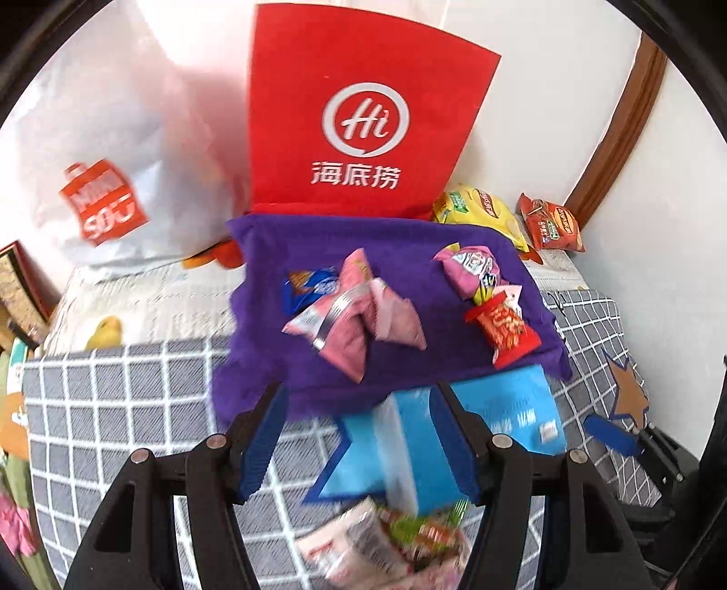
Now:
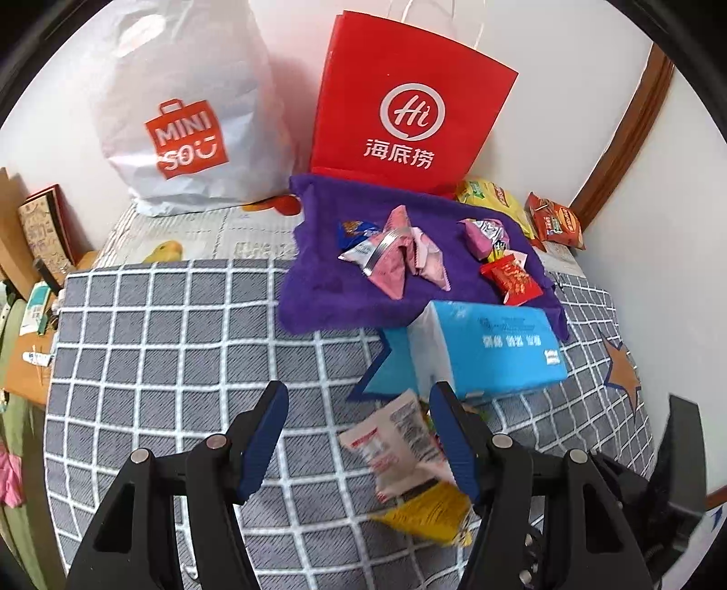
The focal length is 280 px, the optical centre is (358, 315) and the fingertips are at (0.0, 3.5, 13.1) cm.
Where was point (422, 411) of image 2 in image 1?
[382, 524]
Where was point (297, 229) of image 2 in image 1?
[235, 296]
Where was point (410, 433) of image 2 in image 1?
[369, 548]
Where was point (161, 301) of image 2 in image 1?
[106, 395]
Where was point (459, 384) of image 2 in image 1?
[423, 500]
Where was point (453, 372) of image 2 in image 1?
[416, 487]
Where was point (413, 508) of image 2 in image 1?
out of view
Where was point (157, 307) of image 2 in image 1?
[103, 403]
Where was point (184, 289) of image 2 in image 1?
[124, 382]
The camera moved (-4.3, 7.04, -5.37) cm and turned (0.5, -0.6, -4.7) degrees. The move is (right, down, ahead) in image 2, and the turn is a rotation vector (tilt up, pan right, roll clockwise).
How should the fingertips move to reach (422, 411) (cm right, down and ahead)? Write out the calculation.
Match in image 1: (382, 524)
Lens distortion: too large to triangulate
Estimated depth ~ 20.3 cm
Right of the camera ~ 5.0 cm
Down from the camera ~ 7.4 cm
From the fingertips = (right, down, depth) - fingertips = (5.0, 7.4, 20.3) - (0.0, 3.5, 13.1) = (5.0, 3.9, 7.2) cm
Would closing now pinch that exact spot? no
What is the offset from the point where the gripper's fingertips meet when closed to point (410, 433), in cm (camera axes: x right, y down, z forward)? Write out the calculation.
Match in image 1: (369, 548)
Lens distortion: too large to triangulate
Estimated depth ~ 19.1 cm
Right of the camera ~ 3.9 cm
Down from the camera ~ 8.7 cm
From the fingertips = (right, down, depth) - fingertips = (3.9, 8.7, 19.1) - (0.0, 3.5, 13.1) = (3.9, 5.2, 6.0) cm
Would closing now pinch that exact spot? no
